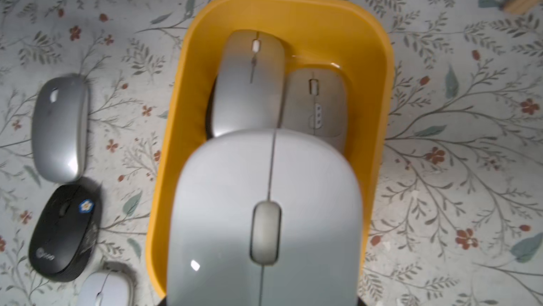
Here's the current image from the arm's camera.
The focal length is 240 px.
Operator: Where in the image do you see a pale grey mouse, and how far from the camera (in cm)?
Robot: (316, 105), 20.7 cm
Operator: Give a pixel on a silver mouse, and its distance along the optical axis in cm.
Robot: (246, 83), 19.9 cm
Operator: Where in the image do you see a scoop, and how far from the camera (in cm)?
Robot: I can't find the scoop in this picture.
